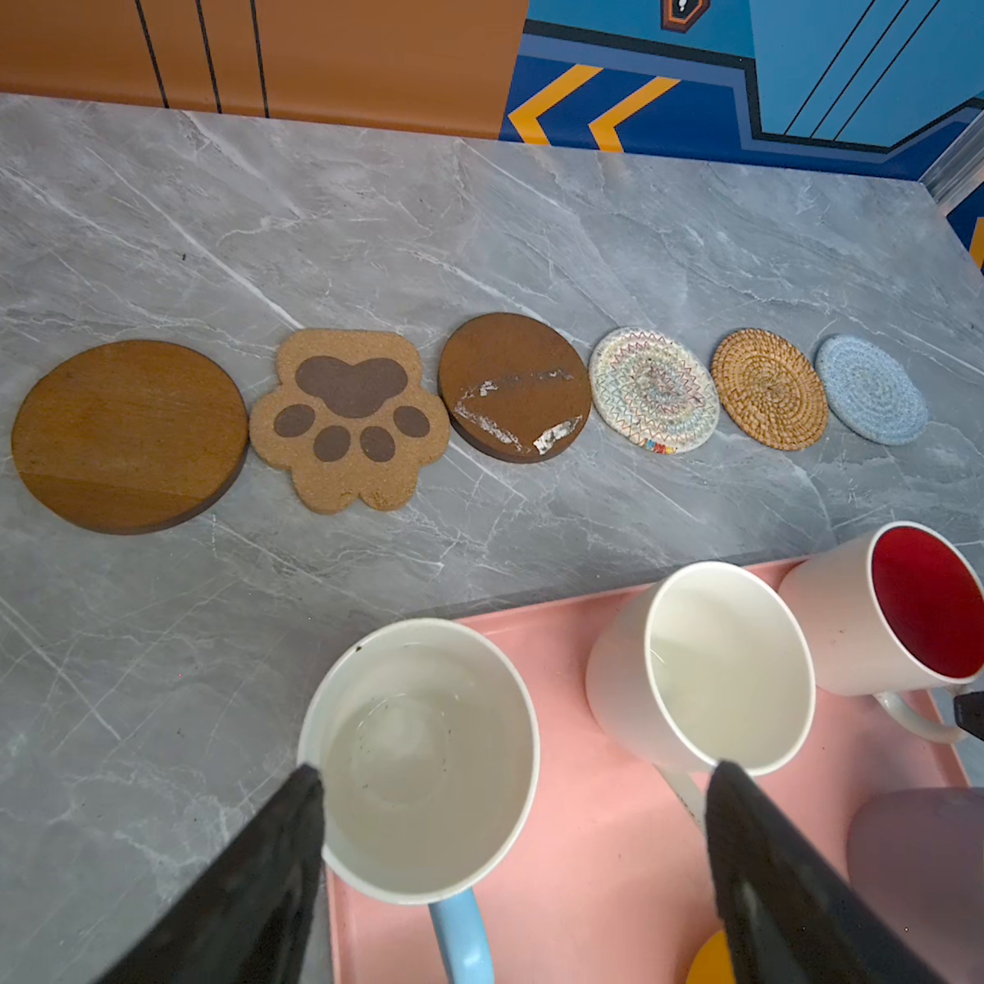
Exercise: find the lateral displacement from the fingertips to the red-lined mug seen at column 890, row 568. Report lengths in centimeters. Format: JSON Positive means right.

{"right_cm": 23.6}

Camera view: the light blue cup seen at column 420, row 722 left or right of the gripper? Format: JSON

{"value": "left"}

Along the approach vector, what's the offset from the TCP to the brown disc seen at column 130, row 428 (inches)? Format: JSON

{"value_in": 8.8}

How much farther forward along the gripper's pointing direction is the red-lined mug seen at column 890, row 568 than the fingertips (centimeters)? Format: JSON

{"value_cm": 22.1}

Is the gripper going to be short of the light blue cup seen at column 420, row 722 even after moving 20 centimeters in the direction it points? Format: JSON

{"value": false}

